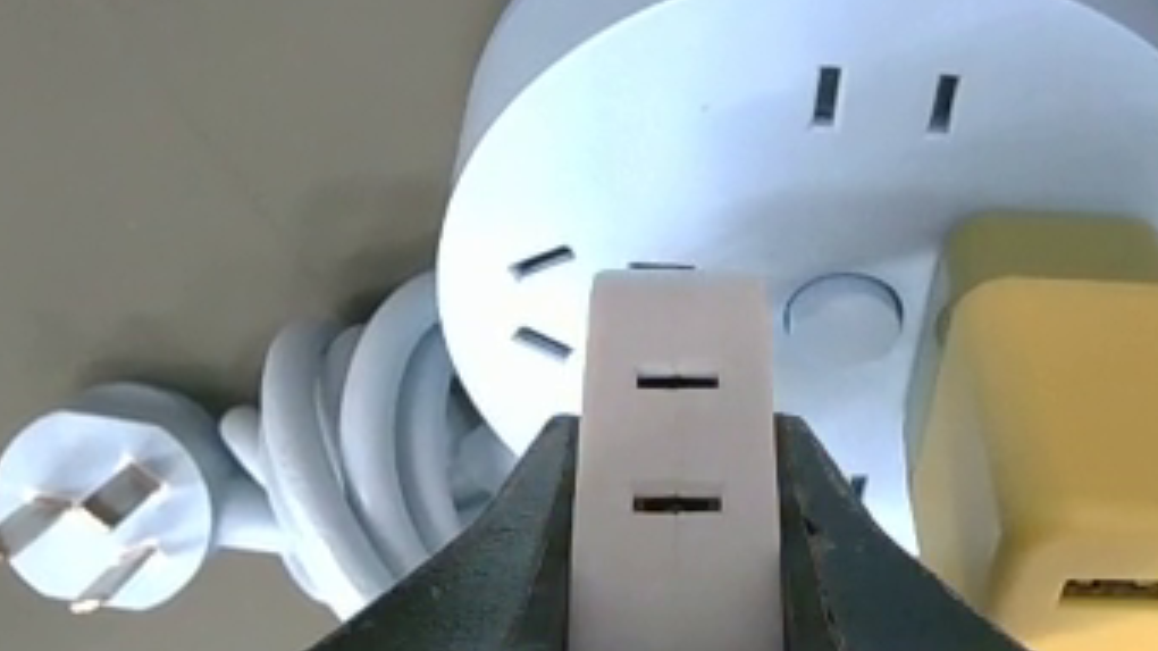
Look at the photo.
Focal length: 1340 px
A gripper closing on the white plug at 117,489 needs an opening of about thirty-six millimetres.
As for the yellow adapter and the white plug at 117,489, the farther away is the white plug.
